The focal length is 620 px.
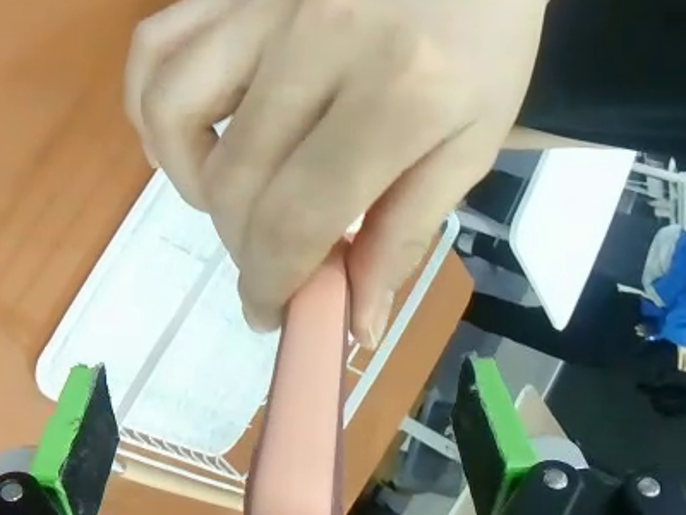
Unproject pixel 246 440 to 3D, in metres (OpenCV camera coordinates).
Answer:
(-0.126, 0.247, 0.806)

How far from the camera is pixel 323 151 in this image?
176 mm

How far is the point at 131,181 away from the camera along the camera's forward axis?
1.826 feet

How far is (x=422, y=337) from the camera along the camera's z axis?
109.2 cm

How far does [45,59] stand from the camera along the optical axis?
454 mm

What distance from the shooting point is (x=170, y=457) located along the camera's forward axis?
27.58 inches

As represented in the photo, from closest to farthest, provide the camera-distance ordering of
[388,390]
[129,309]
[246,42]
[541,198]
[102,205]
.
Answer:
1. [246,42]
2. [102,205]
3. [129,309]
4. [388,390]
5. [541,198]

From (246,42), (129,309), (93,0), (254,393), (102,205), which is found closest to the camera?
(246,42)

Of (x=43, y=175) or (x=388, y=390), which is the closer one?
(x=43, y=175)

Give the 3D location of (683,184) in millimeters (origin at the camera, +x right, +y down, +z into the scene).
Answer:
(2429, -465, 3953)

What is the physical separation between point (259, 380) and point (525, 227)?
2.152 feet

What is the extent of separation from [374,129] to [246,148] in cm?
3.9

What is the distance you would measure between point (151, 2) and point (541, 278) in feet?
3.56

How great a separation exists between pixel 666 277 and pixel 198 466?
1.68 m

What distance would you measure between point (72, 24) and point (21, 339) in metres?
0.29

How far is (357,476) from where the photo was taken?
1085mm

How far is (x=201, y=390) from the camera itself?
0.71m

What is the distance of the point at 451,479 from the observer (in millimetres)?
2545

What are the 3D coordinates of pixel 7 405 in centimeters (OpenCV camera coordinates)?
(-31.5, 14.8, 52.3)

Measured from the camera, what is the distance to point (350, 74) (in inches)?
6.84

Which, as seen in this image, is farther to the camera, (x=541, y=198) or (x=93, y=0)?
(x=541, y=198)

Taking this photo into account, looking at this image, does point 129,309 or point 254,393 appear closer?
point 129,309

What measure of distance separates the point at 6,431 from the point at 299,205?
0.50 meters
